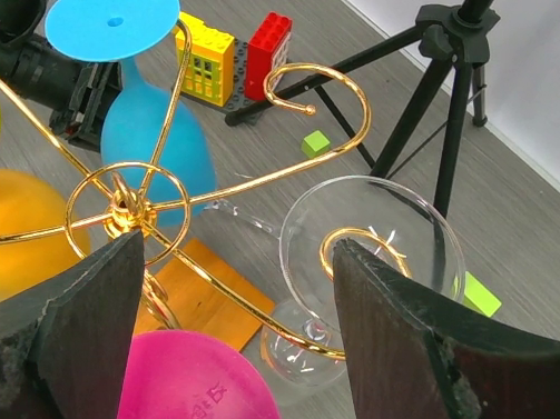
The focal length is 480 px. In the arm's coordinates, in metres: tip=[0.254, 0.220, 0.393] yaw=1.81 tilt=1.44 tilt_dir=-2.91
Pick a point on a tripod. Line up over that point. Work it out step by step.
Tripod: pixel (449, 30)
Spot straight below the gripper: (215, 410)
Gap right in the image ~ 0.167 m
Gap up in the image ~ 0.235 m
Image right, in the arm's axes = (cos(yaw), sin(yaw)) = (cos(1.81), sin(1.81)) = (-0.237, 0.972)
Image up, in the arm's axes = (-sin(yaw), cos(yaw)) = (-0.972, -0.237)
Move = gap right * image right + gap up * image up = 0.167 * (-0.237, 0.972) + 0.235 * (-0.972, -0.237) = (-0.268, 0.107) m
Goal = tip + move = (0.254, 0.220) + (-0.268, 0.107) = (-0.014, 0.327) m
Length of the move = sqrt((-0.268)**2 + 0.107**2) = 0.289 m
Lined up before moving (within 0.02 m)? 0.289 >= 0.02, so no
